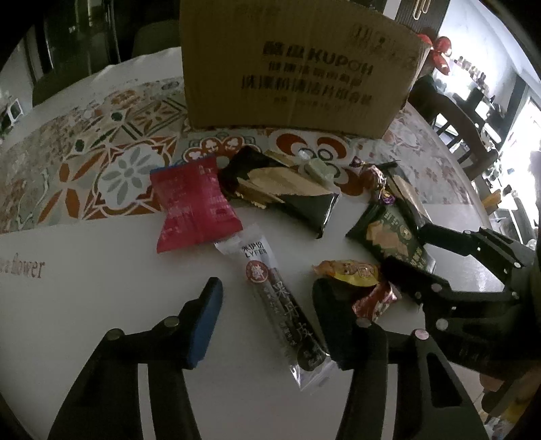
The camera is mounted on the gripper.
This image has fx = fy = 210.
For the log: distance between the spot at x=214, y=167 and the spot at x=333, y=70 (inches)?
Just about 5.3 inches.

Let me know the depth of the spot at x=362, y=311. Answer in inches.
Around 4.2 inches.

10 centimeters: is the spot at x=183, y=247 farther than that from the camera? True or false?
true

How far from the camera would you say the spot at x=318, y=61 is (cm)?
About 12.8 centimeters.

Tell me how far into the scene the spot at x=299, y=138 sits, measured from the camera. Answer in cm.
Its depth is about 19.8 centimeters.

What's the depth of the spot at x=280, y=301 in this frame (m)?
Somewhere near 0.110 meters.

